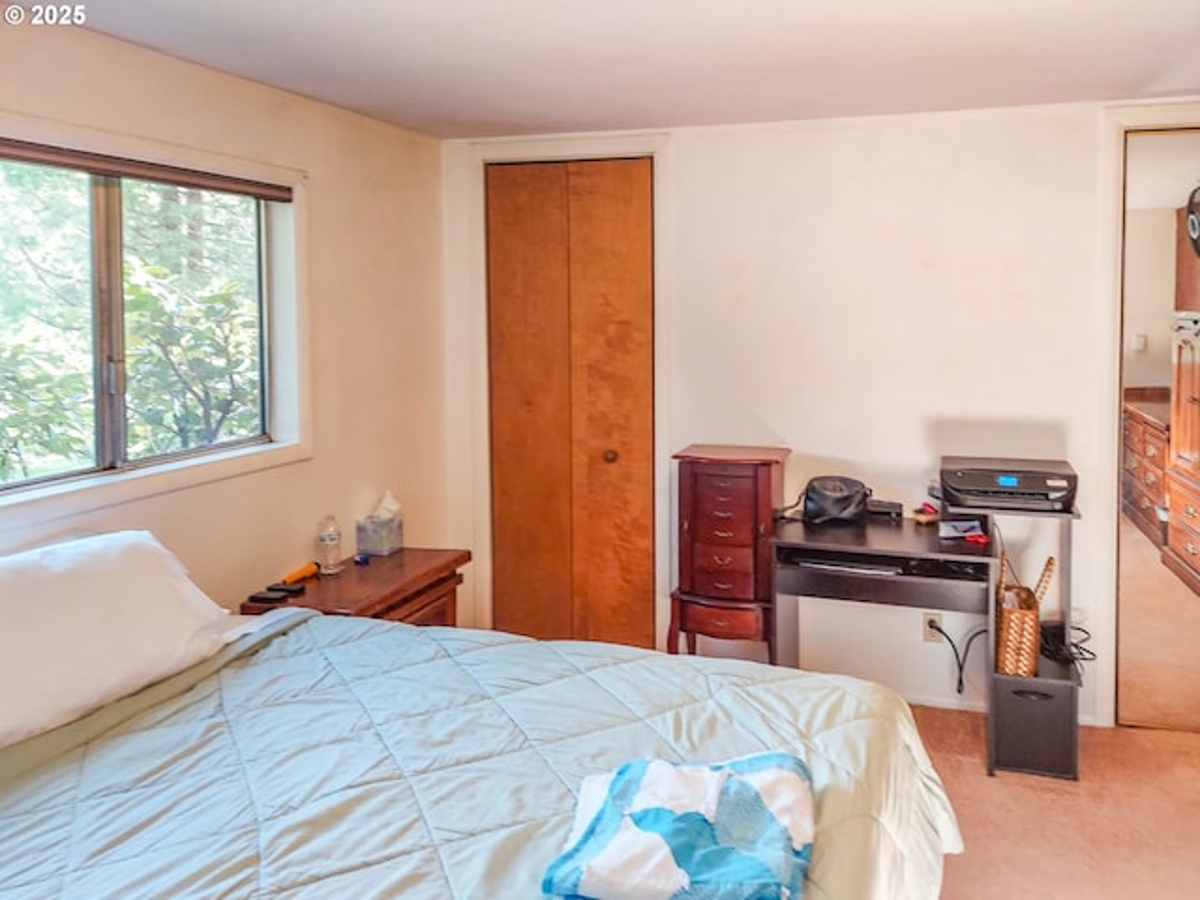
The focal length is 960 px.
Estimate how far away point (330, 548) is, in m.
3.264
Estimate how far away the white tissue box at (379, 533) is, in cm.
345.7
